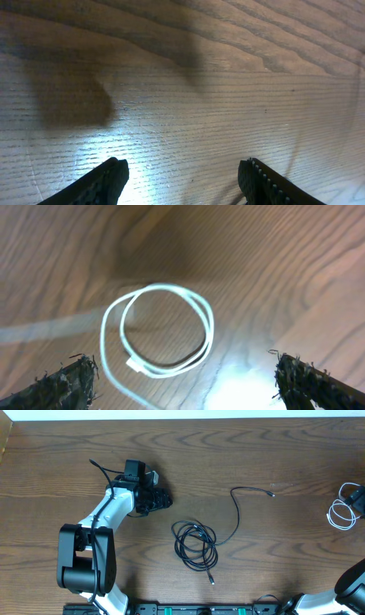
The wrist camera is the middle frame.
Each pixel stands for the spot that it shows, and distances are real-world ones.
Prompt: If I drew a straight line from the point at column 263, row 293 to the point at column 79, row 225, how long would it be?
Response: Around 21.2 centimetres.

Prompt: how far between the point at column 128, row 248 and the point at column 135, row 250
Response: Around 0.8 centimetres.

Prompt: Estimate how far from the lens the point at column 197, row 350 is.
Response: Around 20.0 centimetres.

